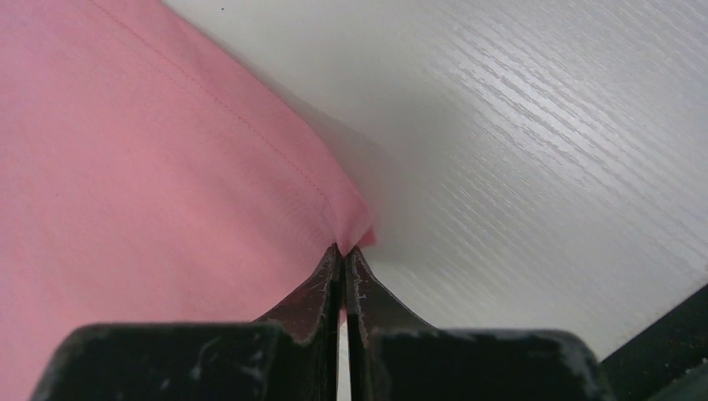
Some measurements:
what is distance of the hemmed pink cloth near 149,167 to the camera
Give it in m.
0.165
Along the viewing direction, how far away is point 356,95 in m?
0.137
How far away from the viewer does point 232,276 sit in m?
0.169
Which has the larger depth value, point 176,92 or point 569,55?
point 176,92
How far does the camera sit from point 190,286 in m?
0.175
